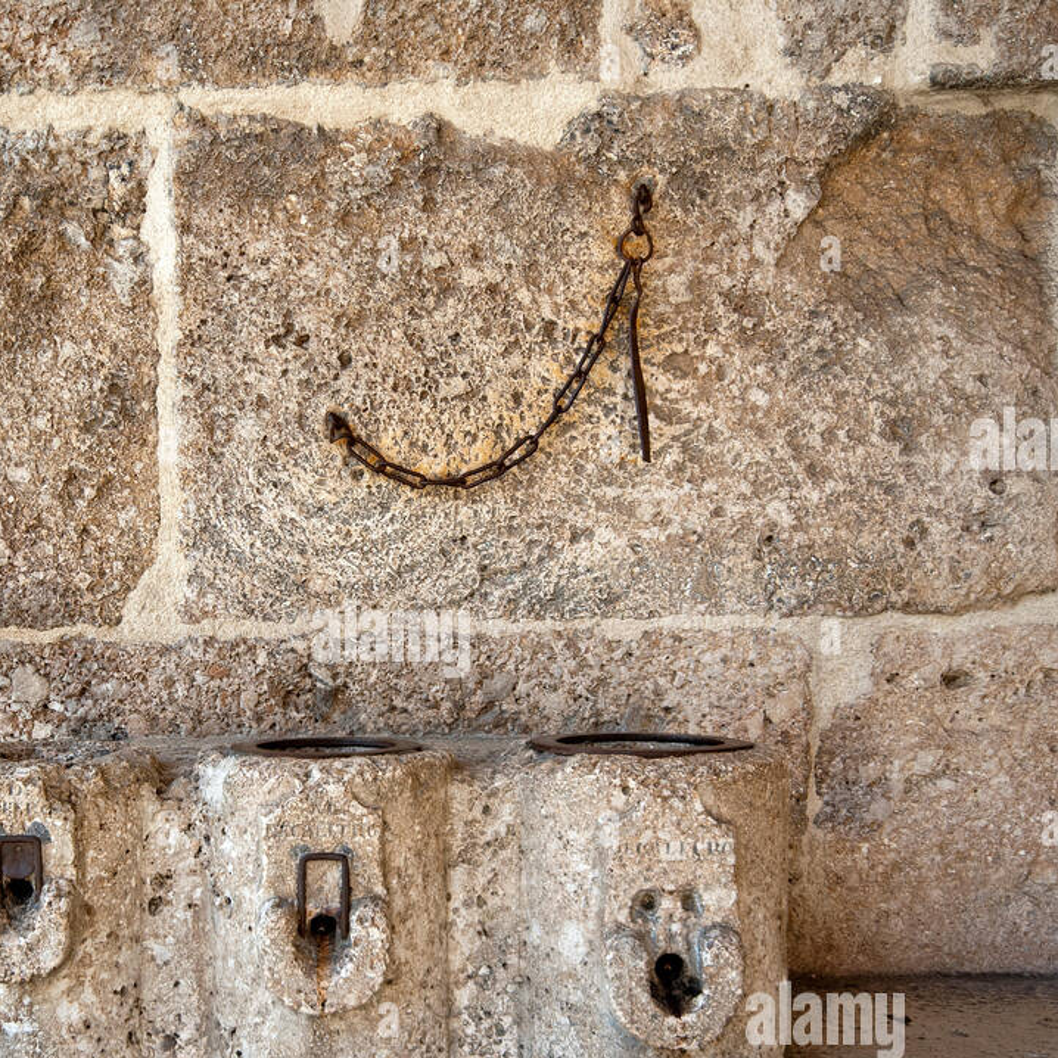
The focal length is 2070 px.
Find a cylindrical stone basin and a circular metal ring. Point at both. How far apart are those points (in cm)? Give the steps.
Cylindrical stone basin: at (652, 917), depth ≈ 223.4 cm
Circular metal ring: at (637, 744), depth ≈ 241.4 cm
Offset across the image ≈ 18.3 cm
Depth offset = 241.4 - 223.4 = 18.0 cm
Straight-line distance = sqrt(offset across the image^2 + depth offset^2) = sqrt(18.3^2 + 18.0^2) = 25.7 cm
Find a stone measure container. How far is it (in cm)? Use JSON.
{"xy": [357, 918], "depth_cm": 221.7}
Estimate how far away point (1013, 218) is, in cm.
266.5
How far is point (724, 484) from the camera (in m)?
2.653
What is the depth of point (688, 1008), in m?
2.222
